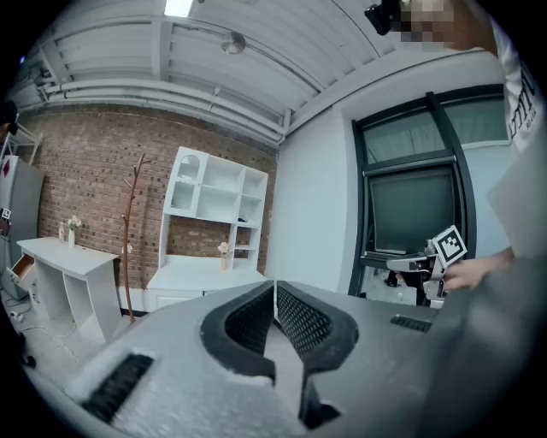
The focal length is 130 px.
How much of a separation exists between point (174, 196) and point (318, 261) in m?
1.46

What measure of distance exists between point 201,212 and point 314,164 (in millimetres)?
1363

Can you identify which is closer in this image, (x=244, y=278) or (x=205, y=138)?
(x=244, y=278)

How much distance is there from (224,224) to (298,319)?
5.248 ft

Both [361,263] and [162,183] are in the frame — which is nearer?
[361,263]

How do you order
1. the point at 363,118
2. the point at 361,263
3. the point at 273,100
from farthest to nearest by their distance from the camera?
the point at 273,100 → the point at 363,118 → the point at 361,263

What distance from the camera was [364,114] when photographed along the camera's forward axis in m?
1.07

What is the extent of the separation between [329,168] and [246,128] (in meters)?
1.23

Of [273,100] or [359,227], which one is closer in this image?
[359,227]

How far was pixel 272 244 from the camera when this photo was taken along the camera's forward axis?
70.99 inches

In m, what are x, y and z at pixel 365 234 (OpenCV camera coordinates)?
(0.842, 0.146, 1.027)

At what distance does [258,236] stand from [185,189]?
917 mm

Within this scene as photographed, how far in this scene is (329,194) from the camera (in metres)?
1.12

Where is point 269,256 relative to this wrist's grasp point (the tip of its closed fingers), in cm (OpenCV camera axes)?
(-5.5, 48.5, 170.6)

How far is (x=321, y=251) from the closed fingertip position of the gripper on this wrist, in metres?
1.11

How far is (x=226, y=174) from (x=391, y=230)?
74.55 inches

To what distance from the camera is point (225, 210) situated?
58.36 inches

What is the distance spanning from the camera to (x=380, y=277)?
1.10 metres

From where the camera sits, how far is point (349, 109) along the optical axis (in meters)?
1.07

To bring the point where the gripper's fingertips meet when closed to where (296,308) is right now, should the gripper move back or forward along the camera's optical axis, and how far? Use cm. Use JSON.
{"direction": "back", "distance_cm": 3.1}

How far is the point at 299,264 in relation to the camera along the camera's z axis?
130.2 centimetres

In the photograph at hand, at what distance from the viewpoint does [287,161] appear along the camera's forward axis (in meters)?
1.77

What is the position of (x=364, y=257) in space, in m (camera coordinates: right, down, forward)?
(0.824, 0.352, 0.996)

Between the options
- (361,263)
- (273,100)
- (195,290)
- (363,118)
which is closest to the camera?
(195,290)

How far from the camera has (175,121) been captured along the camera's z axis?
1175mm

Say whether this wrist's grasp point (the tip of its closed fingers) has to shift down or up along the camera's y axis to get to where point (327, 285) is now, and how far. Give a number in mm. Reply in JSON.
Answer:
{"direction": "down", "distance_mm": 514}

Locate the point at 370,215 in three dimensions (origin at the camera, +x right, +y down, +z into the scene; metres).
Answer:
(0.973, -0.037, 1.110)
